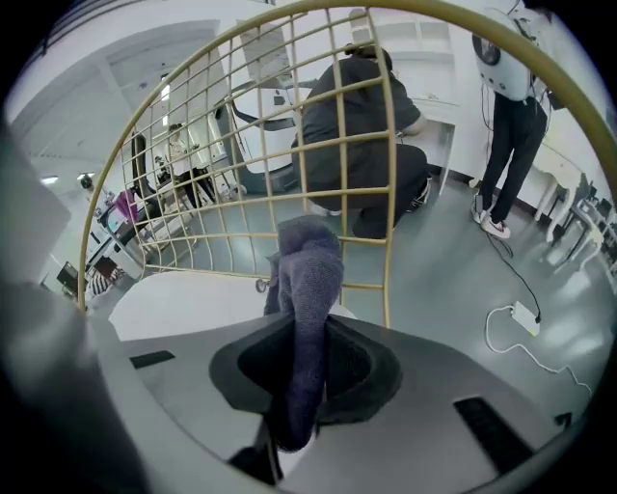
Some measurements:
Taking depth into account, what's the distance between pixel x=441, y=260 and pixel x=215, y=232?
About 1630 mm, straight-line.
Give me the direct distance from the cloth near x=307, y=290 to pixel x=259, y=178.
It's about 1453 mm.
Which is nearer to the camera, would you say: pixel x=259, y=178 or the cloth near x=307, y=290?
The cloth near x=307, y=290 is closer.
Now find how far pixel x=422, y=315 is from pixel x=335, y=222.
Around 718 mm.
